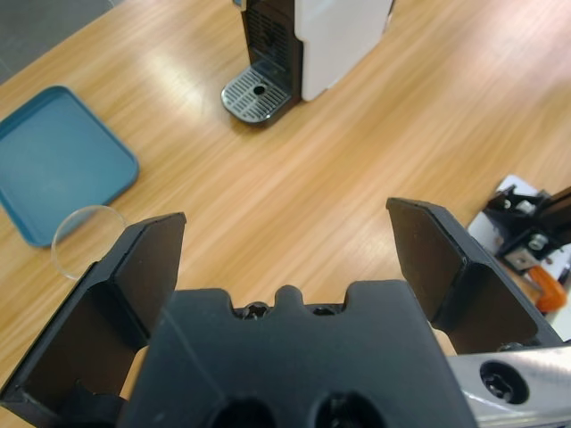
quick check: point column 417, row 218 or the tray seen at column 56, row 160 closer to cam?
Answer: point column 417, row 218
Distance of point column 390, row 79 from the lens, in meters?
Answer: 0.399 meters
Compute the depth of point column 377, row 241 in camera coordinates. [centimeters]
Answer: 32.2 centimeters
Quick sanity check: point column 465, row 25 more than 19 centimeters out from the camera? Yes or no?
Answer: yes
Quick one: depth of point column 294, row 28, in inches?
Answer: 10.9 inches
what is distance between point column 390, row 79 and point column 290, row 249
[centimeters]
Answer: 30.3 centimeters
